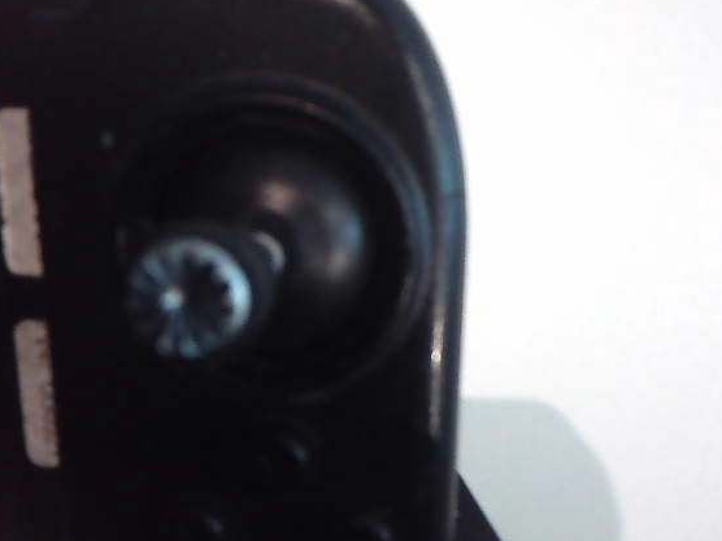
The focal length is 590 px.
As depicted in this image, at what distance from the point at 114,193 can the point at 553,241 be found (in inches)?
2.77

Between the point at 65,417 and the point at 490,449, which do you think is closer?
the point at 65,417

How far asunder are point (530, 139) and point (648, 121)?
1.8 centimetres

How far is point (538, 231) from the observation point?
0.100 m

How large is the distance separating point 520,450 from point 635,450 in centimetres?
2.1

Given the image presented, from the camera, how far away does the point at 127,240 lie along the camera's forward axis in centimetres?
6.2

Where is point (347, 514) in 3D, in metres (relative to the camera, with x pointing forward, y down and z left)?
(0.065, 0.027, 0.001)

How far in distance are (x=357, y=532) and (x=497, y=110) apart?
6.6cm

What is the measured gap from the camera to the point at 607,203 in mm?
98

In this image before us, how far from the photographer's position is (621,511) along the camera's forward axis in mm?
115

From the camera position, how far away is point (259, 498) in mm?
66

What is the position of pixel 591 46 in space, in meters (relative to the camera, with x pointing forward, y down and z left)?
(0.090, -0.035, -0.036)

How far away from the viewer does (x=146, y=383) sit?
64 millimetres

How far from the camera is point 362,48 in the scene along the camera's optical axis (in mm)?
57

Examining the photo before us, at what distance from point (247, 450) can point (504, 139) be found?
0.063 m

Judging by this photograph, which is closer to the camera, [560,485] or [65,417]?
[65,417]

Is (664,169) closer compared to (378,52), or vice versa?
(378,52)

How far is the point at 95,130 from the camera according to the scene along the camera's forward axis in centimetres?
6.1

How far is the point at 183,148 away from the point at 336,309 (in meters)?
0.023

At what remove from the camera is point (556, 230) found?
10.0 cm

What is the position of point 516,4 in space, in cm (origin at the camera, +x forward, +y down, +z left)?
(9.0, -4.1, -2.4)
